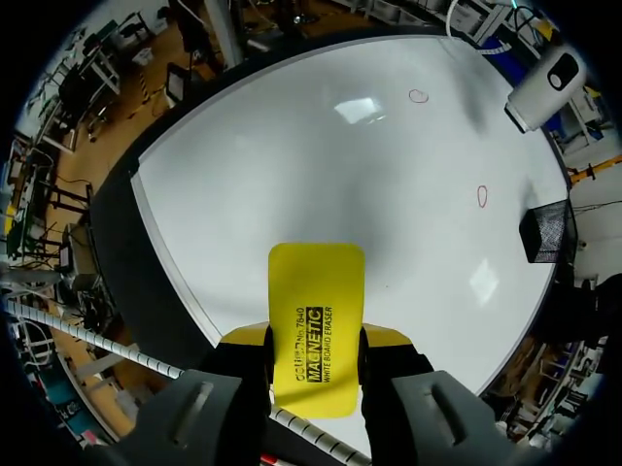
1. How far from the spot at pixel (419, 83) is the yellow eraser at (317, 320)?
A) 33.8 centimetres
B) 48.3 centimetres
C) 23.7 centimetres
A
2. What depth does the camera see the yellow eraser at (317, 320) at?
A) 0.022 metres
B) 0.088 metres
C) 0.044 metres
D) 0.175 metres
B
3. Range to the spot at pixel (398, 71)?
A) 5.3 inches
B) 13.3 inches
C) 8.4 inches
C
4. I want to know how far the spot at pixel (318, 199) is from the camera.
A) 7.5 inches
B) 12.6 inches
A
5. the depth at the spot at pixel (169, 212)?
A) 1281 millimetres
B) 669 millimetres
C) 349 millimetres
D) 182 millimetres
D
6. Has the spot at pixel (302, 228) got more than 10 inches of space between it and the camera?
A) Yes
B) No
B
